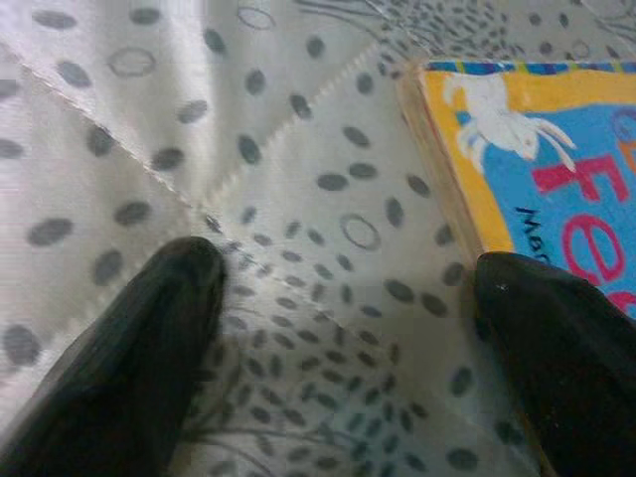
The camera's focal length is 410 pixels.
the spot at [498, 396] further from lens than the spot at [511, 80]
no

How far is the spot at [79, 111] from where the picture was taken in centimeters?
~9.2 cm

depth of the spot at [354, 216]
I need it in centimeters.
~10.4 cm

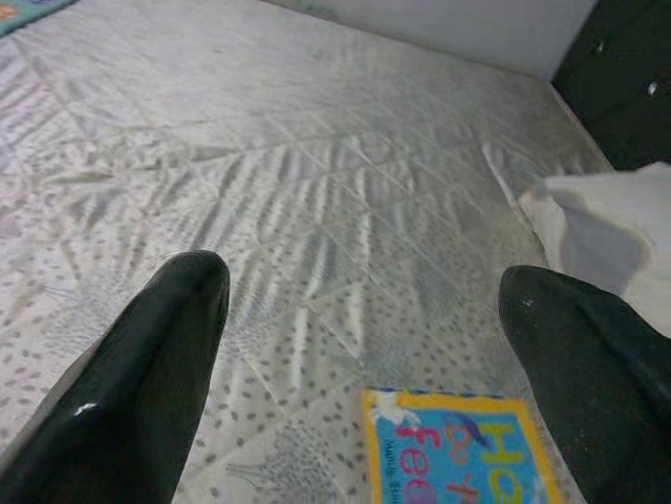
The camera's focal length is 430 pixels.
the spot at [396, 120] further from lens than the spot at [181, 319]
yes

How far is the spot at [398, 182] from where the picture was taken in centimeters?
~73.0 cm

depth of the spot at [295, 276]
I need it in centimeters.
~51.8 cm

